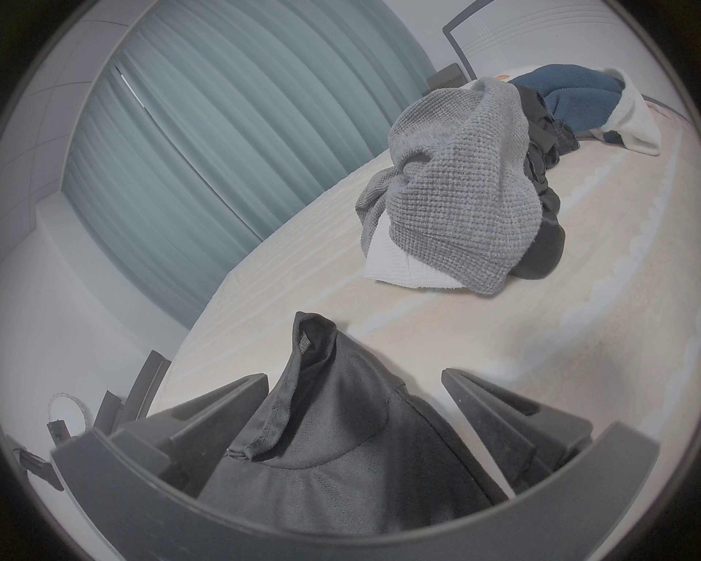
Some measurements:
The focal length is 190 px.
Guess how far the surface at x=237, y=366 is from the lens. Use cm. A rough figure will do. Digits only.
25
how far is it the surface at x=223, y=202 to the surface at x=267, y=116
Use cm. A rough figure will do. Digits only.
67
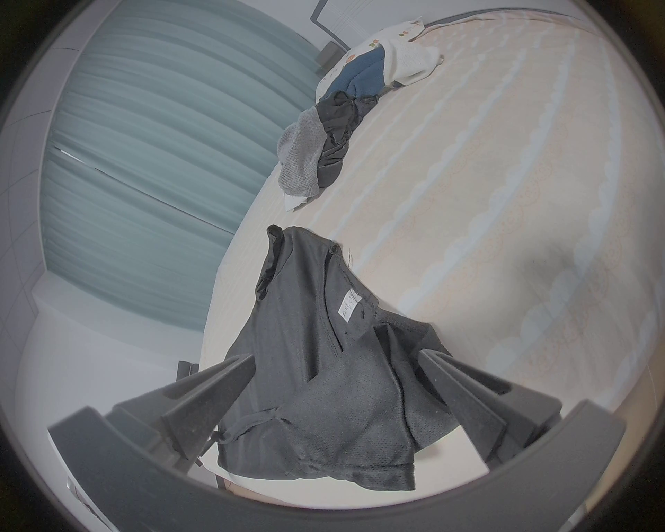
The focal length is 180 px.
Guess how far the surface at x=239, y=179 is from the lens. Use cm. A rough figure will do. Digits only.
130
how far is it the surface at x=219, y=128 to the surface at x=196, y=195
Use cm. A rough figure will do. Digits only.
58
